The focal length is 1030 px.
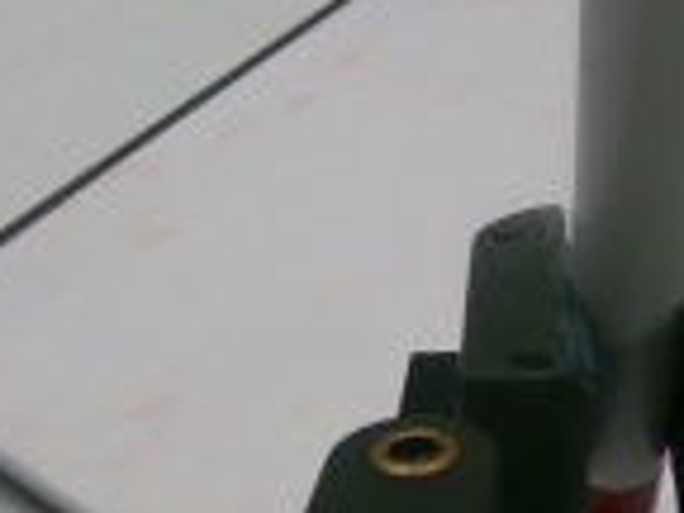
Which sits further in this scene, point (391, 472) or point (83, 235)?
point (83, 235)

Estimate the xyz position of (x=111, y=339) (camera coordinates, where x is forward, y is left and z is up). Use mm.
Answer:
(186, 38, -15)

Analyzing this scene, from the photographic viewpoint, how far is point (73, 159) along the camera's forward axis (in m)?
0.233

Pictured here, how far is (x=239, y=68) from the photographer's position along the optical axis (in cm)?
24.4

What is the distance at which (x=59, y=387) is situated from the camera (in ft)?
0.592

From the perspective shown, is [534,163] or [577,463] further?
[534,163]

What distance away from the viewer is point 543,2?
0.244 m

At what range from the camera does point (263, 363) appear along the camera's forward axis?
17.5 cm

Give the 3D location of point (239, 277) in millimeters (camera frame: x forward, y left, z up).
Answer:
(192, 17, -4)

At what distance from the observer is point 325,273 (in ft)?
0.618

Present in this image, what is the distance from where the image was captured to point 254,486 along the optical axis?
0.157 meters

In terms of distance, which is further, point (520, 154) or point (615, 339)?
point (520, 154)

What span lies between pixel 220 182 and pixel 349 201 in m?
0.028

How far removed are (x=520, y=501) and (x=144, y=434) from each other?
3.91 inches

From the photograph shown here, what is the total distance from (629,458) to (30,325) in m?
0.124

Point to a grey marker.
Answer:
(672,83)

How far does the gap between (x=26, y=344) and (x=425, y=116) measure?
8.8 centimetres

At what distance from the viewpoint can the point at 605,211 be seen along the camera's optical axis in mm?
85
